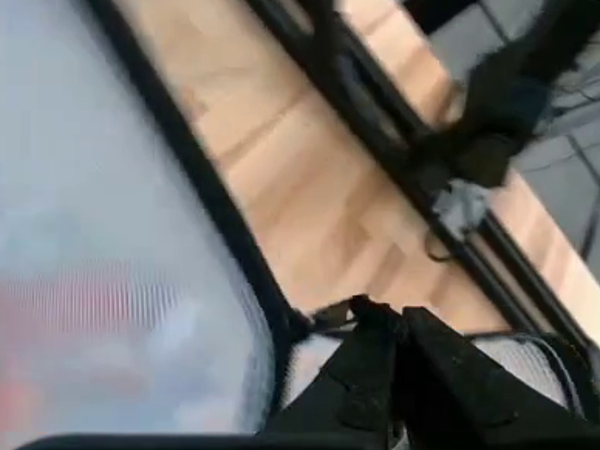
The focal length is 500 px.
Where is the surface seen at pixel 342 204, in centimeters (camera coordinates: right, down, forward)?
(4.1, -1.8, 46.3)

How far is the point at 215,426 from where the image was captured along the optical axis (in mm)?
296

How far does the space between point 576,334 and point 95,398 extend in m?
0.54

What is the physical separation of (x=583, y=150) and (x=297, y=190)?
2628mm

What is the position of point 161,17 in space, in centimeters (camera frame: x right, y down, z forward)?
(-10.9, -16.5, 41.6)

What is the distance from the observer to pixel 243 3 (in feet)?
1.52

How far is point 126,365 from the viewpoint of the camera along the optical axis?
11.49 inches

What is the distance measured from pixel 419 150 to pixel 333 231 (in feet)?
0.40

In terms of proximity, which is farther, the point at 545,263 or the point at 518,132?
the point at 545,263

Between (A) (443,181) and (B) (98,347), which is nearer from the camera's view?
(B) (98,347)

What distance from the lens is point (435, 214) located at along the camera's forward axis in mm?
501

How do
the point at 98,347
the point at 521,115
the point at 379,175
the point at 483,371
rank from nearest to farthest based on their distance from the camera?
1. the point at 483,371
2. the point at 98,347
3. the point at 521,115
4. the point at 379,175

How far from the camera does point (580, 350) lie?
0.58m

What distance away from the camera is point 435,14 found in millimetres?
864

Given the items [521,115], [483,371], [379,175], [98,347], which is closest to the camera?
[483,371]

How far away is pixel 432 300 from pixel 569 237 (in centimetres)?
215.5

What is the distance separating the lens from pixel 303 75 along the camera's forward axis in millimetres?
478

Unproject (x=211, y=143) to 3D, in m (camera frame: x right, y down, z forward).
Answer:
(-0.069, -0.065, 0.409)

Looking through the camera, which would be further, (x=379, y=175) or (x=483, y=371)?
(x=379, y=175)

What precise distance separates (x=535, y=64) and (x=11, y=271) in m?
0.37

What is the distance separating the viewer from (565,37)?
329 millimetres

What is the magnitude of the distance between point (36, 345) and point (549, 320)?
1.738ft

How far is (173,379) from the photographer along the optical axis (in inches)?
11.52
